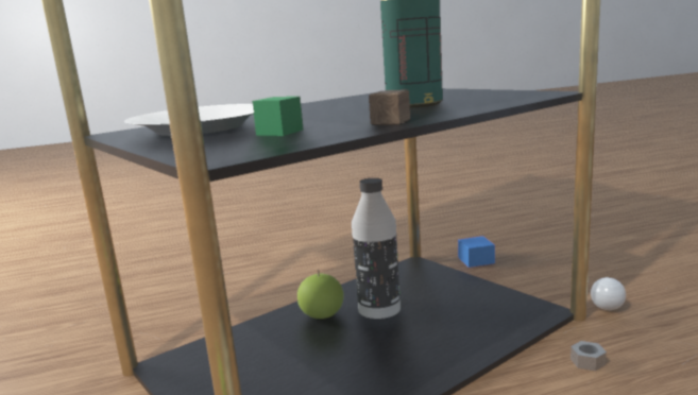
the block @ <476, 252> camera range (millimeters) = 921
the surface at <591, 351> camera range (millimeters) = 645
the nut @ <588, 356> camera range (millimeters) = 621
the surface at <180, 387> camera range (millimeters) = 641
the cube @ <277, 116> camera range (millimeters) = 510
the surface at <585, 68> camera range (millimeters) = 648
